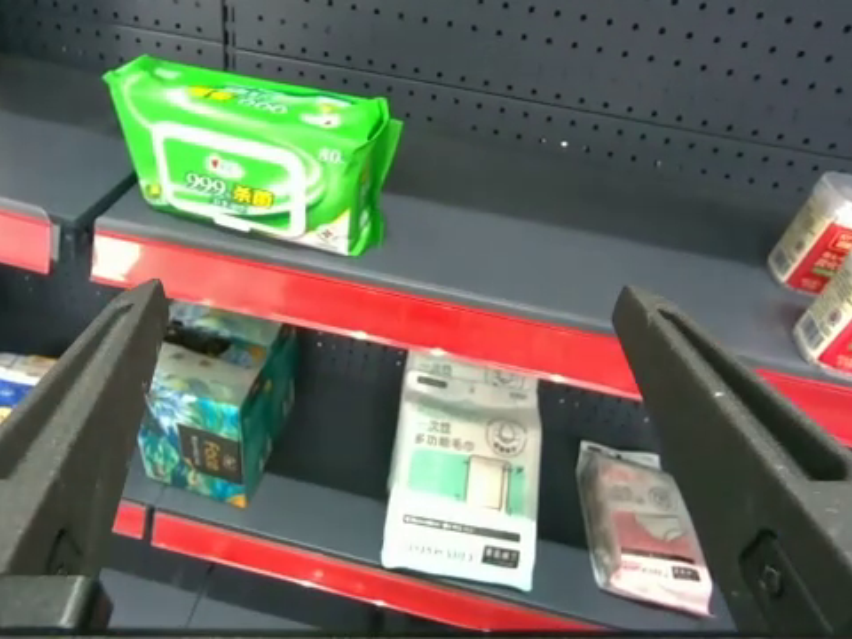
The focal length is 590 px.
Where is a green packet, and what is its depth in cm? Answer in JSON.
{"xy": [263, 157], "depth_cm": 37.8}
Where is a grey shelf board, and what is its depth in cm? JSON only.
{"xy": [6, 142], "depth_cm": 49.0}
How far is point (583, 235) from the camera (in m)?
0.50
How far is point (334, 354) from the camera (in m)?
0.78
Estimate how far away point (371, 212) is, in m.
0.43
